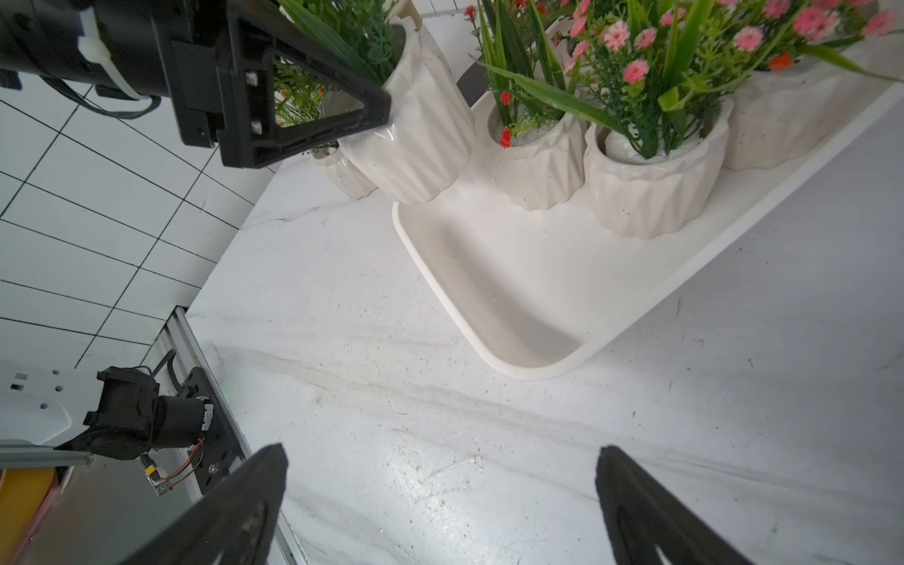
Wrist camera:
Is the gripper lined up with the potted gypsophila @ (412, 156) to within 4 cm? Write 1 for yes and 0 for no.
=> 0
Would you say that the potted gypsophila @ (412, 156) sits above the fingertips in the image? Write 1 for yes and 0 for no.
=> 1.
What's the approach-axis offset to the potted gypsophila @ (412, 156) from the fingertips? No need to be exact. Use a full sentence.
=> The remaining forward travel before the fingers are even with the potted gypsophila @ (412, 156) is 16 cm.
